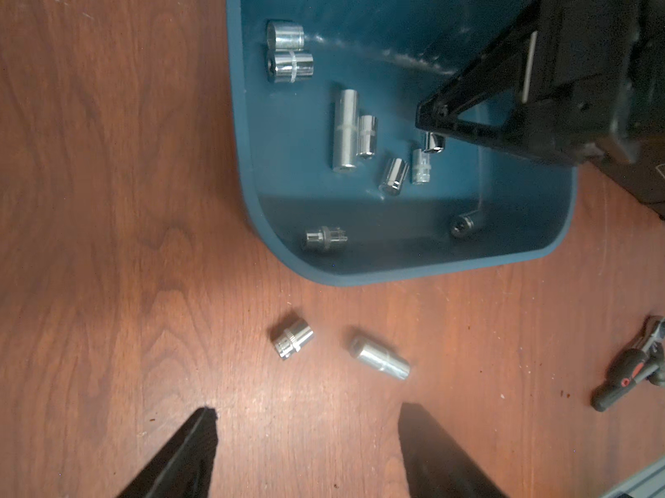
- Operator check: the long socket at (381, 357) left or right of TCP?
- Right
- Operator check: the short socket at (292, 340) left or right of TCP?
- Left
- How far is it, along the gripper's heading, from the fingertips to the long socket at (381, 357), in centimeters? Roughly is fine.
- Around 9 centimeters
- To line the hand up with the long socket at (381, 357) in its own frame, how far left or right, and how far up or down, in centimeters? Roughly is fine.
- Right by 5 centimeters, down by 7 centimeters
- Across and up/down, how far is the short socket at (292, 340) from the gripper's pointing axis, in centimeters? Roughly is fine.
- Left by 1 centimeter / down by 4 centimeters
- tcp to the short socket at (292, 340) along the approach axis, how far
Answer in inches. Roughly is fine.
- Around 3 inches
